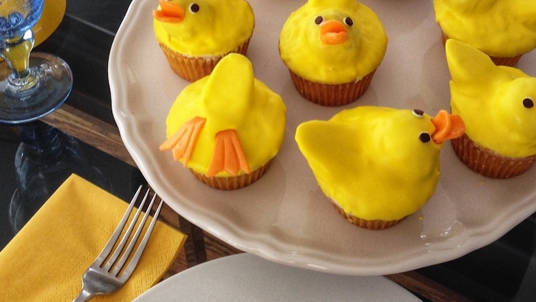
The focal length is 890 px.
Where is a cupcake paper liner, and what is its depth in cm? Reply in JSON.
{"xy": [491, 159], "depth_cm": 58.0}
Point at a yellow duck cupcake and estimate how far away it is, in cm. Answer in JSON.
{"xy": [377, 161], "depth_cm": 54.7}
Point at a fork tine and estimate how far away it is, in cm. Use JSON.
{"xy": [118, 229], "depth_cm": 58.2}
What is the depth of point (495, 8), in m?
0.64
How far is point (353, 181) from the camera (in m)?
0.55
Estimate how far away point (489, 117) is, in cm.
57.6
